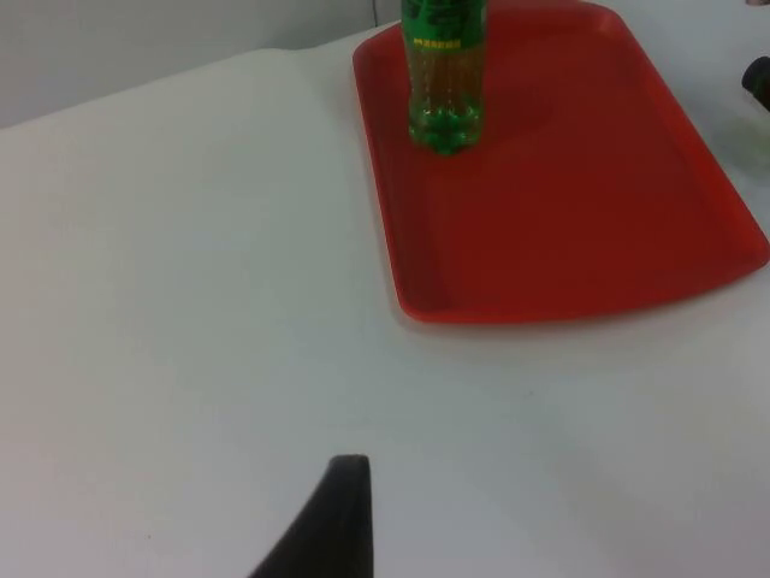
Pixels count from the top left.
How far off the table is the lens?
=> The lens's height over the table is 15.5 inches.
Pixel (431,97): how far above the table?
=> Measured up from the table, pixel (431,97) is at 2.2 inches.
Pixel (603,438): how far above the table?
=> Measured up from the table, pixel (603,438) is at 0.0 inches.
